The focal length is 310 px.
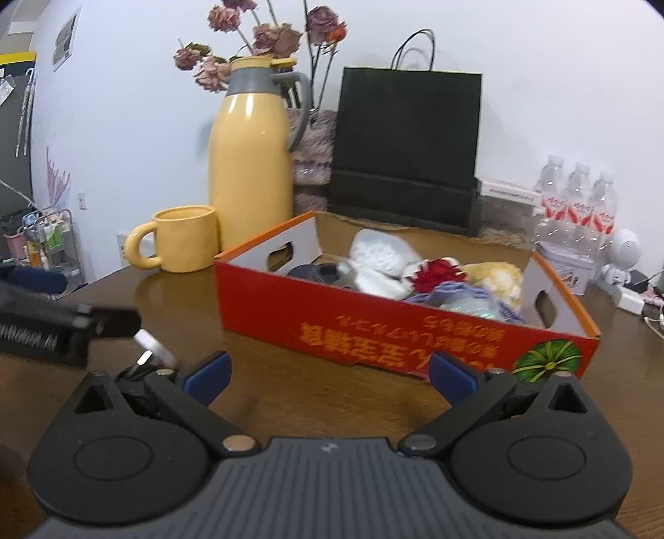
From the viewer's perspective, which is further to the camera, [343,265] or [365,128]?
[365,128]

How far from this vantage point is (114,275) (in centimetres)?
37.2

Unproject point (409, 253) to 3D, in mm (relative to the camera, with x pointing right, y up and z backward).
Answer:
(90, 28, -350)

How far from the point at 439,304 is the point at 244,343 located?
173mm

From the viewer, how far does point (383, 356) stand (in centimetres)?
23.1

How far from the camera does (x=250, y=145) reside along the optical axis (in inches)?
15.91

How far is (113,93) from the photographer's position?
0.82m

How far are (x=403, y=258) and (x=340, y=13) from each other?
58.0 cm

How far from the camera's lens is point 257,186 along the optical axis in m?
0.43

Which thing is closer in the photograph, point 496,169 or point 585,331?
point 585,331

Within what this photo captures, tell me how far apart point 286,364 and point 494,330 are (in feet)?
0.53

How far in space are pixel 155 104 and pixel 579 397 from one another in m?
1.12

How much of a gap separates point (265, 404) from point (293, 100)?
56.2 centimetres

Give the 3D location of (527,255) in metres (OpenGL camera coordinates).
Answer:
(0.265, 0.030, -0.360)

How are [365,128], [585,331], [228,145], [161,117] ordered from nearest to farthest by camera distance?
1. [585,331]
2. [228,145]
3. [365,128]
4. [161,117]

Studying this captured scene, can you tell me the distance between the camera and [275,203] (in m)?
0.46

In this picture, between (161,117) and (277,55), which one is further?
(161,117)

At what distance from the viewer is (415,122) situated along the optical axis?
1.490ft

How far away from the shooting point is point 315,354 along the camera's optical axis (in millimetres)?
255

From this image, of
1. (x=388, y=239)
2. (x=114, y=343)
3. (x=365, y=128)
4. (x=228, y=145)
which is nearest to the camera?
(x=114, y=343)

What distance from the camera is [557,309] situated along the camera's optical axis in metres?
0.25

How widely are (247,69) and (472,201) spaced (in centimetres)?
40.9

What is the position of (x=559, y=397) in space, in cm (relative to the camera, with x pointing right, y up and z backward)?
(7.0, -3.7, -7.1)
